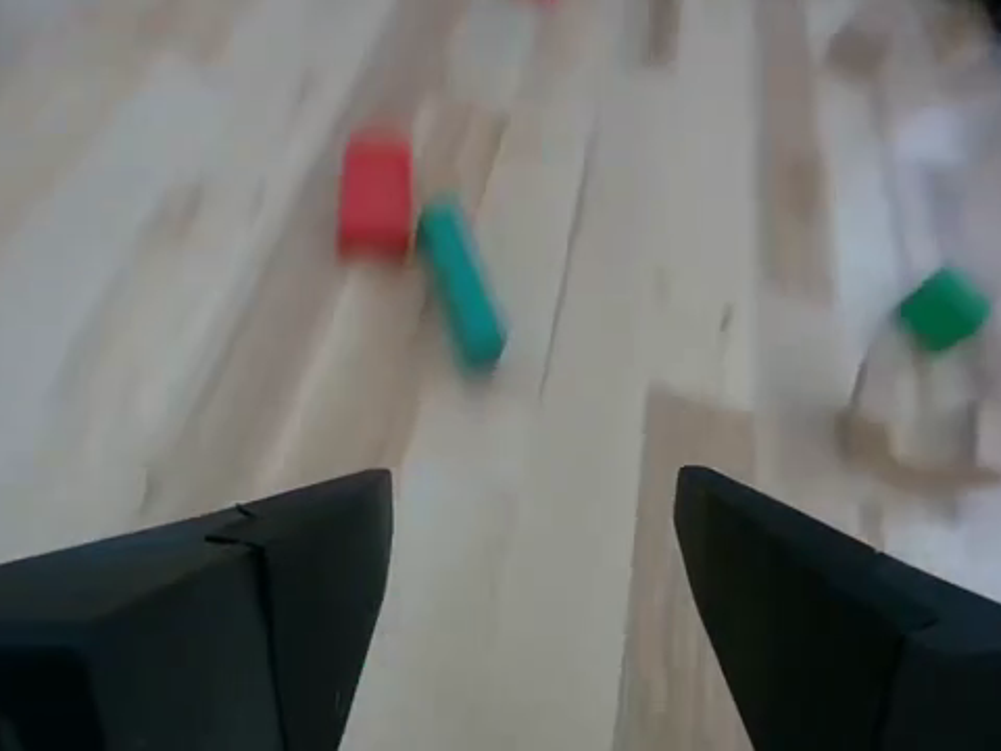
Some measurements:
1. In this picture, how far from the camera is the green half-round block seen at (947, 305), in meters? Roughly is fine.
Approx. 0.30 meters
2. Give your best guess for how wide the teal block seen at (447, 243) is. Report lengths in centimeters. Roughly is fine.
Approx. 2 centimeters
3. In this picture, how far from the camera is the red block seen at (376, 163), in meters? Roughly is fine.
Approx. 0.30 meters
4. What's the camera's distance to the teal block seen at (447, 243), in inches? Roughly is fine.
Approx. 11 inches
